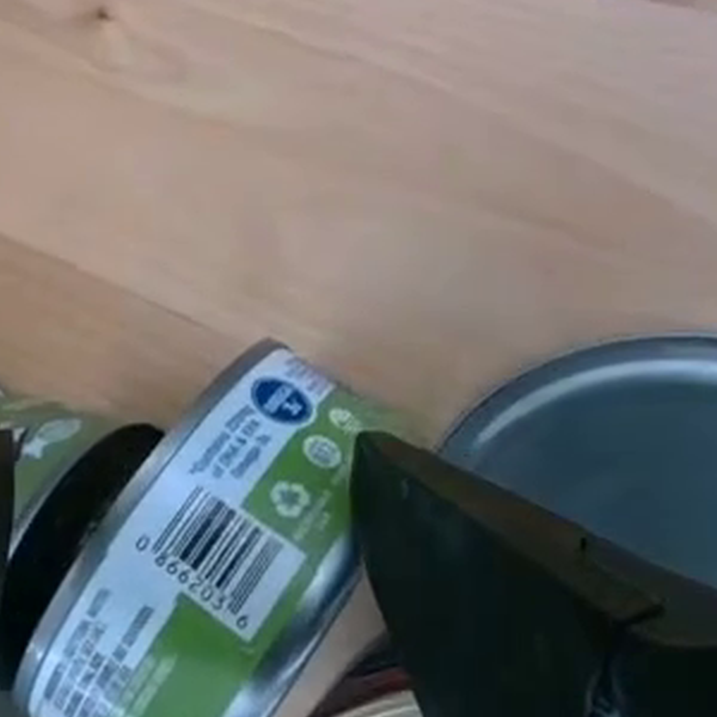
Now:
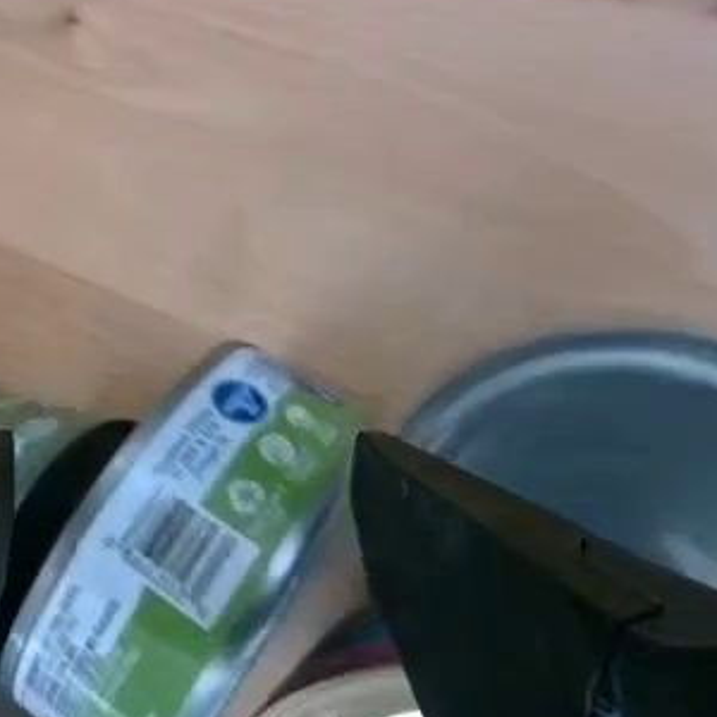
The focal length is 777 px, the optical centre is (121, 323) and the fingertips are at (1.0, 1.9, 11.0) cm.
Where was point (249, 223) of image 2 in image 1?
[277, 227]
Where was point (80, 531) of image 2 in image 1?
[111, 532]
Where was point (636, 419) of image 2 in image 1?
[689, 432]
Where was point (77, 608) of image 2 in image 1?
[106, 614]
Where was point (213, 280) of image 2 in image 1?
[240, 284]
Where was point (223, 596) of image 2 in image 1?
[265, 605]
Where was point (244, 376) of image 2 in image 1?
[285, 375]
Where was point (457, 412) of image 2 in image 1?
[502, 421]
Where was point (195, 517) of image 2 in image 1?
[236, 520]
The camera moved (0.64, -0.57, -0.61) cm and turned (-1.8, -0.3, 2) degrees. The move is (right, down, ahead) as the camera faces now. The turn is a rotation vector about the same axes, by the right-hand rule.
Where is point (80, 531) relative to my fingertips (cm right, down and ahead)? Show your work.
Match in image 1: (111, 532)
Lens distortion: small
Without the rotation = (111, 532) rotated by (1.8, 0.3, -2) degrees = (122, 506)
Parallax in x = 122 − 80 = 42 px
Pixels from centre = 122 − 121 = 1 px
Depth = (focal length × move right − pixels from centre × move ahead) ÷ parallax = (777 × 0.64 − 1 × (-0.61)) ÷ 42 = (497.28 − (-0.61)) ÷ 42 = 497.89 ÷ 42 = 11.9 cm
Right of the camera = (x − centre x) × depth ÷ focal length = (80 − 121) × 11.9 ÷ 777 = -0.6 cm
Down from the camera = (y − centre y) × depth ÷ focal length = (531 − 323) × 11.9 ÷ 777 = 3.2 cm
From the fingertips = (right, down, depth) − fingertips = (-0.6, 3.2, 11.9) − (1.0, 1.9, 11.0) = (-1.6, 1.3, 0.9) cm
Would the fingertips close on that exact spot? maybe
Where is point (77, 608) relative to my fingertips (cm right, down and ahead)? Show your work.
Match in image 1: (106, 614)
Lens distortion: small
Without the rotation = (106, 614) rotated by (1.8, 0.3, -2) degrees = (120, 587)
Parallax in x = 120 − 77 = 43 px
Pixels from centre = 120 − 121 = -1 px
Depth = (focal length × move right − pixels from centre × move ahead) ÷ parallax = (777 × 0.64 − (-1) × (-0.61)) ÷ 43 = (497.28 − 0.61) ÷ 43 = 496.67 ÷ 43 = 11.6 cm
Right of the camera = (x − centre x) × depth ÷ focal length = (77 − 121) × 11.6 ÷ 777 = -0.7 cm
Down from the camera = (y − centre y) × depth ÷ focal length = (608 − 323) × 11.6 ÷ 777 = 4.3 cm
From the fingertips = (right, down, depth) − fingertips = (-0.7, 4.3, 11.6) − (1.0, 1.9, 11.0) = (-1.7, 2.4, 0.6) cm
Would the fingertips close on that exact spot? no
